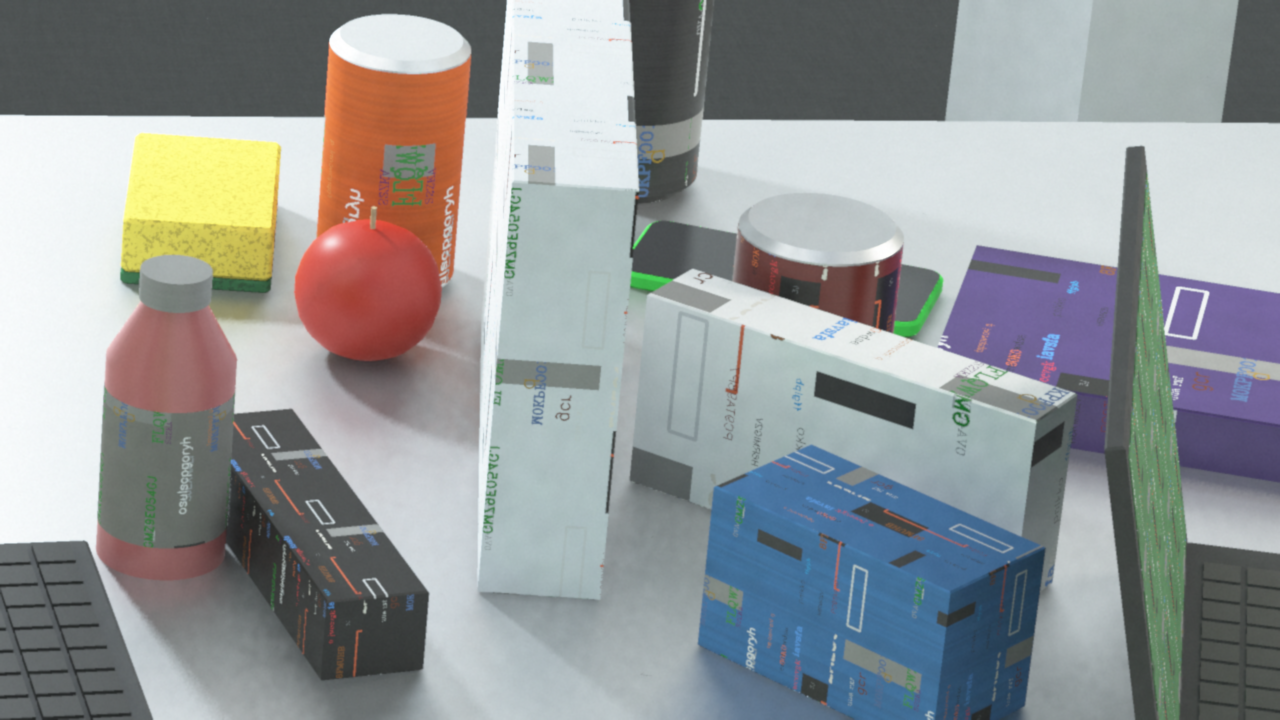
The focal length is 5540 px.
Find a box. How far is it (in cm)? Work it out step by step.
Location: (843, 400)
Edge pixels: (640, 373), (1065, 479)
Size in the image = √((1065 − 640)² + (479 − 373)²) = 438 px
Real size ≈ 19.7 cm
Distance = focal length × real size / size in the image = 5540 × 19.7 / 438 = 249.2 cm
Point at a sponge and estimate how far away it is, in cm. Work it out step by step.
Location: (203, 207)
Edge pixels: (125, 207), (276, 218)
Size in the image = √((276 − 125)² + (218 − 207)²) = 151 px
Real size ≈ 7.1 cm
Distance = focal length × real size / size in the image = 5540 × 7.1 / 151 = 260.5 cm
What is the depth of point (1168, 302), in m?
2.619
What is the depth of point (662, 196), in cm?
274.3
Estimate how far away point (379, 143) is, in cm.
257.3
